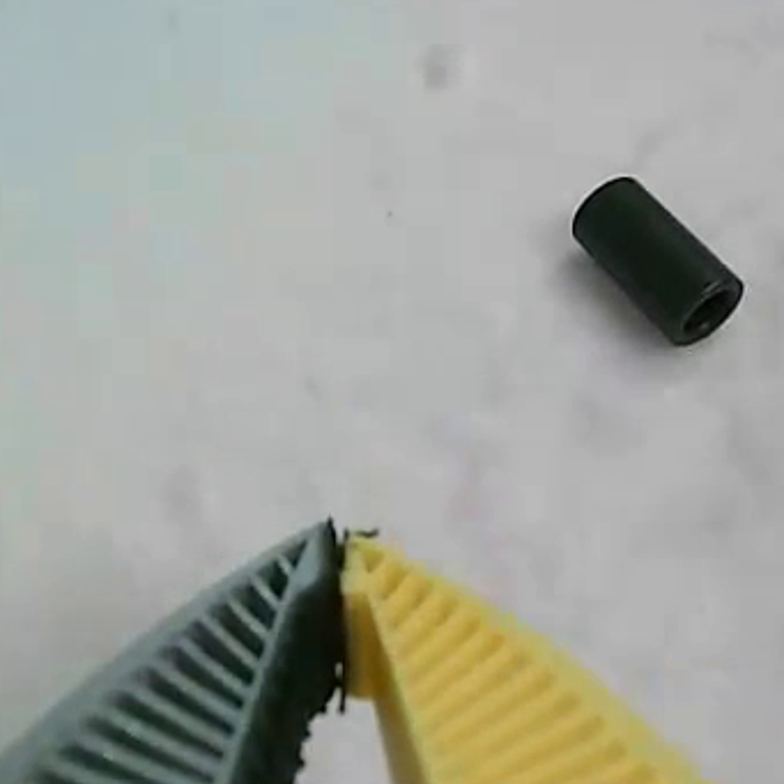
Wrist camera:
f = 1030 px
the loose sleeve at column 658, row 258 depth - 0.20 meters
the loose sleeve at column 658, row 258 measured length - 0.04 meters
